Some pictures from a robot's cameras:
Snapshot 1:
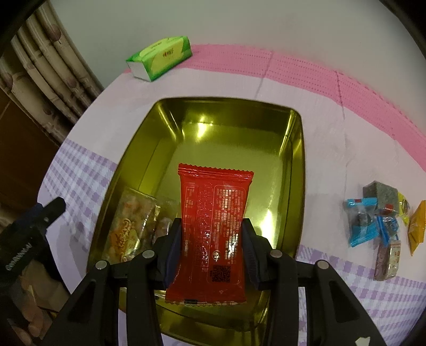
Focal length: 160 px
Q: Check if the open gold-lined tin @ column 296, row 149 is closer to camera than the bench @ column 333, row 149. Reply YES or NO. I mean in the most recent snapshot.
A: YES
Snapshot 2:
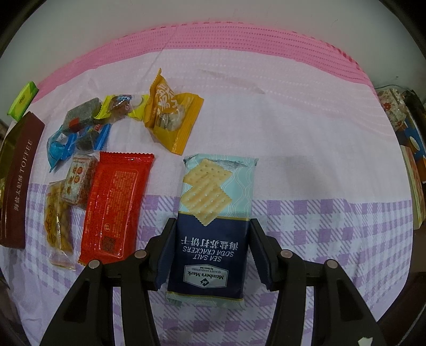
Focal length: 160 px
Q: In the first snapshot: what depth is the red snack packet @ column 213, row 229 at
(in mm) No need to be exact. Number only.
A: 110
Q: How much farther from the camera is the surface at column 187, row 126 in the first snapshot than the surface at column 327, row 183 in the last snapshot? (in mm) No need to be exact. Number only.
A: 86
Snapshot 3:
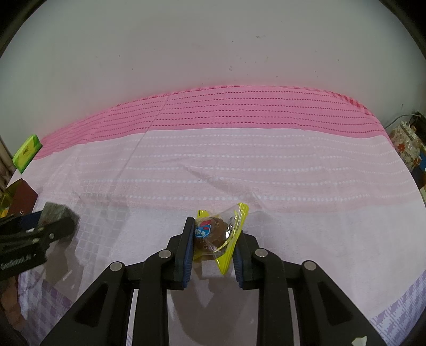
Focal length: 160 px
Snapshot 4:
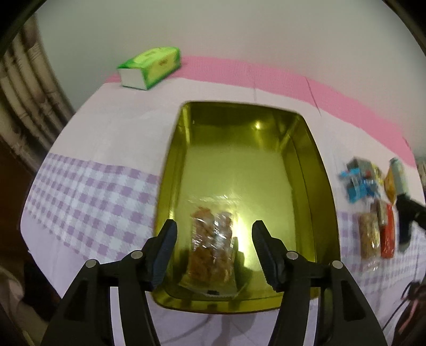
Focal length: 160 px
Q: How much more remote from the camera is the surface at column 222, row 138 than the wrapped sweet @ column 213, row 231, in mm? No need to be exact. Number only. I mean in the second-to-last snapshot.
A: 110
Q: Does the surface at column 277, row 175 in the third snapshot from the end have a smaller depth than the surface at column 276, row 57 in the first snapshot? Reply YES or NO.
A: YES
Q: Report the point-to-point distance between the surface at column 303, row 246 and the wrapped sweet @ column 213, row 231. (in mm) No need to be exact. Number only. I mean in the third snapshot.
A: 75
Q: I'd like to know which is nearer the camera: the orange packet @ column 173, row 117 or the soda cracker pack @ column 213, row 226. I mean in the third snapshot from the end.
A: soda cracker pack
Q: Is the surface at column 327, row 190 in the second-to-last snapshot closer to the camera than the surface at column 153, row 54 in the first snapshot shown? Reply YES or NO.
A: YES
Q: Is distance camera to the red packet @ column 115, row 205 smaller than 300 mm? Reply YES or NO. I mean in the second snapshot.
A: YES
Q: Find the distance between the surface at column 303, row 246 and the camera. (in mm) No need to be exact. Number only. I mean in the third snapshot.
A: 107
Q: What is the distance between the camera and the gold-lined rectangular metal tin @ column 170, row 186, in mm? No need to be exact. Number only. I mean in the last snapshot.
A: 167
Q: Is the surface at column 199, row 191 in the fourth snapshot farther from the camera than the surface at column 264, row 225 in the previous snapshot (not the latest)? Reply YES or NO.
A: YES
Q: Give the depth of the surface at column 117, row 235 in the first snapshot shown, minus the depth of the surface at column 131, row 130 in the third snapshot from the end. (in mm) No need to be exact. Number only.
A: -24
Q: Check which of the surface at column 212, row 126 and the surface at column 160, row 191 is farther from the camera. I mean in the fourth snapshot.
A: surface at column 212, row 126
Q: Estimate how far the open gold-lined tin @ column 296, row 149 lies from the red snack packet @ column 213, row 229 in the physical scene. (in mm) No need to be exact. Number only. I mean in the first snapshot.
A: 114
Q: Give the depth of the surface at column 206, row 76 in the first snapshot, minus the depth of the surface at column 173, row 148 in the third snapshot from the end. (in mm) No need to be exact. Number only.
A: 131
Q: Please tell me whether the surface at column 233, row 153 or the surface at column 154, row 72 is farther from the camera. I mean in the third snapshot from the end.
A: surface at column 154, row 72
